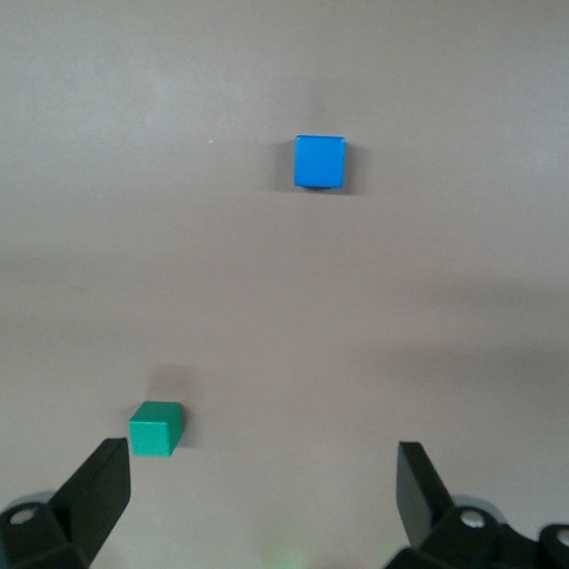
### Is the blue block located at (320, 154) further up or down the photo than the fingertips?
In the photo, the blue block located at (320, 154) appears further up.

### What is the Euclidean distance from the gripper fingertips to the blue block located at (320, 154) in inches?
The blue block located at (320, 154) sits 13.8 inches from the gripper's fingertips.

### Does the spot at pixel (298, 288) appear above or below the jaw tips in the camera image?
The spot at pixel (298, 288) appears above the jaw tips in the camera image.

